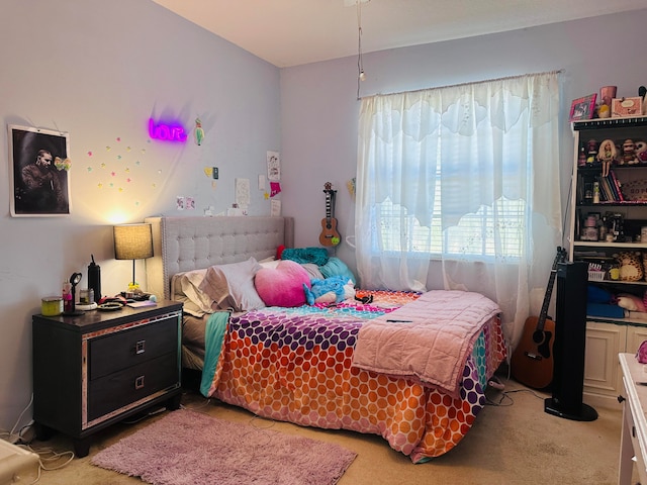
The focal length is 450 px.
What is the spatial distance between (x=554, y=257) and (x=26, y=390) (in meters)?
3.59

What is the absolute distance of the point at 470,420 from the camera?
2221mm

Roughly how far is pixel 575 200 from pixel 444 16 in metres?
1.63

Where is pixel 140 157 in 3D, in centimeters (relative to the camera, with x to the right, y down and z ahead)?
(-126, -59, 306)

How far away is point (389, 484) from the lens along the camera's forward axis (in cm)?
210

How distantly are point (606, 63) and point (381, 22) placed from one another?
167cm

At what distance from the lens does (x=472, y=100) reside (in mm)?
3576

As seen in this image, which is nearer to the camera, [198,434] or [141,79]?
[198,434]

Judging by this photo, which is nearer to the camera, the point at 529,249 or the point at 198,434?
the point at 198,434

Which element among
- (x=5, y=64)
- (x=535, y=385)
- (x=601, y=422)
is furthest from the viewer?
(x=535, y=385)

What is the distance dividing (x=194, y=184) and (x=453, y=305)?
2.15 m

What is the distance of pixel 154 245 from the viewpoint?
3.07 meters

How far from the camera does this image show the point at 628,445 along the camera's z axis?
60.6 inches

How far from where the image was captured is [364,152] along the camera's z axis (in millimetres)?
3988

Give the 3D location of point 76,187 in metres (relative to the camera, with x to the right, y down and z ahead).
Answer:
(-1.47, -0.33, 2.65)

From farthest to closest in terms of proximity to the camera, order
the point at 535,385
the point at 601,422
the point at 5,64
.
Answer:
1. the point at 535,385
2. the point at 601,422
3. the point at 5,64

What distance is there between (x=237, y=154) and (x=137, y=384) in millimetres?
2128

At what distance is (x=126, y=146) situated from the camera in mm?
2957

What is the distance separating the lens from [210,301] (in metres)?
3.05

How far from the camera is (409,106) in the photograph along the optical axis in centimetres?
380

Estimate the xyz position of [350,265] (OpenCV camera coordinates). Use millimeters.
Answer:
(255, 217, 4238)

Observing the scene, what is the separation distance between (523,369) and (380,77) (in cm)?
271
